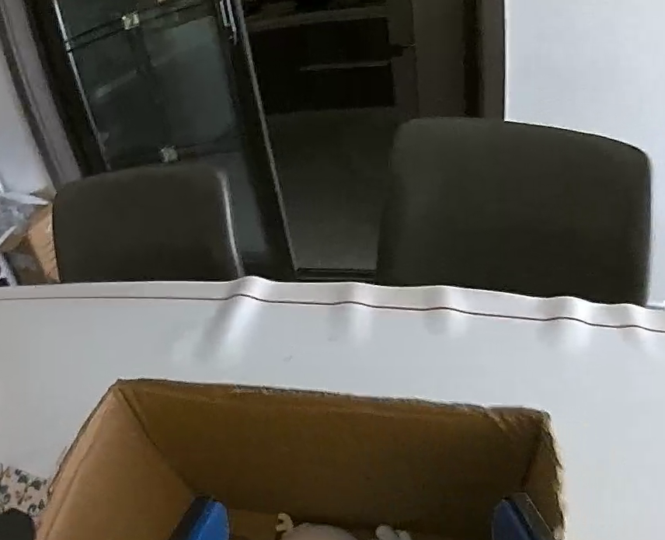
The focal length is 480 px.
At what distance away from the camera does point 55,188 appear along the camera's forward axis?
164.0cm

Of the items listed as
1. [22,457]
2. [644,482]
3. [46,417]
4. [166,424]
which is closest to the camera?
[166,424]

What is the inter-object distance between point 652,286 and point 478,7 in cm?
101.7

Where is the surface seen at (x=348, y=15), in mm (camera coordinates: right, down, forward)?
(76, -1659, 2786)

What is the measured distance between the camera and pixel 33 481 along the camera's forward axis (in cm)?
37.6

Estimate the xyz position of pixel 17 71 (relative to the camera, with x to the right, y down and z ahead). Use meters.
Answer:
(-1.112, -0.783, 1.350)

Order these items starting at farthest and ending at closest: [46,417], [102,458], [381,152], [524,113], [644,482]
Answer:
[381,152] → [524,113] → [46,417] → [644,482] → [102,458]

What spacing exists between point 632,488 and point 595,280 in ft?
1.18

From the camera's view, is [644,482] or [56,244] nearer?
[644,482]

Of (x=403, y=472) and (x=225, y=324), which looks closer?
(x=403, y=472)

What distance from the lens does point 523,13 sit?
3.231 feet

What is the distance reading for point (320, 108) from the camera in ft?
10.61

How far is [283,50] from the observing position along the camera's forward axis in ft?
9.96

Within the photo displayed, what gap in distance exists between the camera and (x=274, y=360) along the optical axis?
18.02 inches

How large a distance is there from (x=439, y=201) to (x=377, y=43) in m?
2.65

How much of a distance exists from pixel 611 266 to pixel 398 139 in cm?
33.7

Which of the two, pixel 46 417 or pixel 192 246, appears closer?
pixel 46 417

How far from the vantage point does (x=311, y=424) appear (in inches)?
8.86

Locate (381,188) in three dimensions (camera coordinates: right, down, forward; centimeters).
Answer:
(22.4, -39.2, 225.3)

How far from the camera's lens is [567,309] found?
17.78 inches

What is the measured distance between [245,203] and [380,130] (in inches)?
59.66

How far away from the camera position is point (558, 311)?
17.81 inches

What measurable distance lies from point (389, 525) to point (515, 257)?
446 mm
